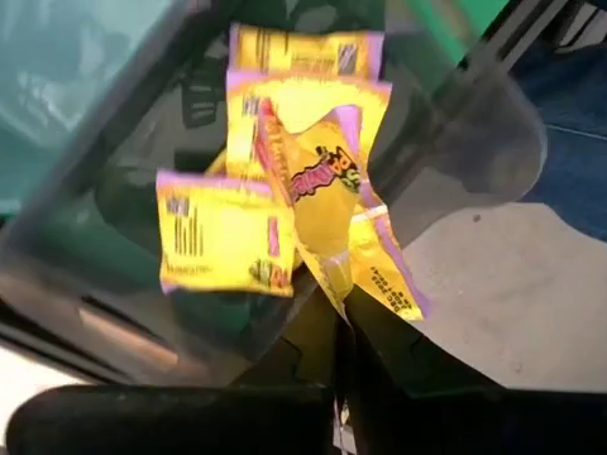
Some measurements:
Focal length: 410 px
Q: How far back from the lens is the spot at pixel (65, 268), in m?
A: 0.216
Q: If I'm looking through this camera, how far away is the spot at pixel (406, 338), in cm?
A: 7.3
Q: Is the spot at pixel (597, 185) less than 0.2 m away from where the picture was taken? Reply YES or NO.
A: NO
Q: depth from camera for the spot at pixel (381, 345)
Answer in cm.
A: 7.0
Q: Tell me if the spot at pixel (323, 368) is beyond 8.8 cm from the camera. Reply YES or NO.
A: NO
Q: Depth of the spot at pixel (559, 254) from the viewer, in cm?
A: 129.0
